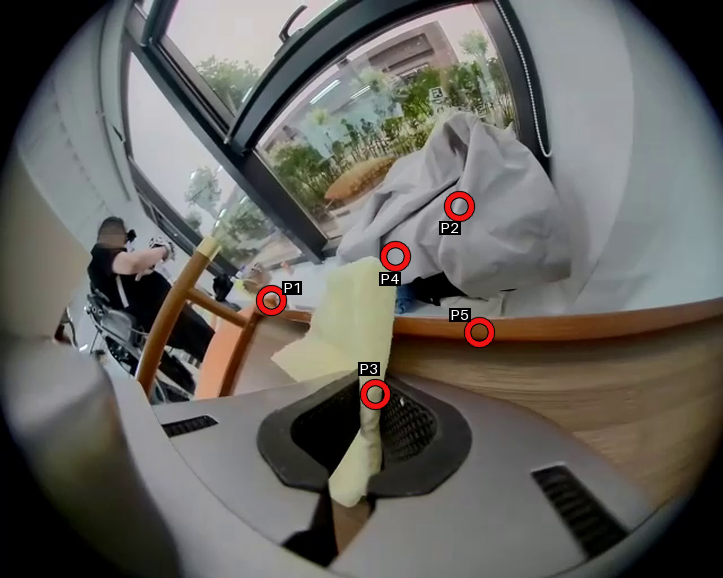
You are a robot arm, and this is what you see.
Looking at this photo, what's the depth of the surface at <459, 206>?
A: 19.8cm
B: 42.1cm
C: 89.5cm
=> A: 19.8cm
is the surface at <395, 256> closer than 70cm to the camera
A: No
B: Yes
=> B: Yes
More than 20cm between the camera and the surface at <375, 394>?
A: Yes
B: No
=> B: No
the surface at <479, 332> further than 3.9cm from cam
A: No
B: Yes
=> B: Yes
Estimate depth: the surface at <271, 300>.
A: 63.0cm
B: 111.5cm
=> A: 63.0cm
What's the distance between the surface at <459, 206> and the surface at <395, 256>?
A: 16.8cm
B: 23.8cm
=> A: 16.8cm
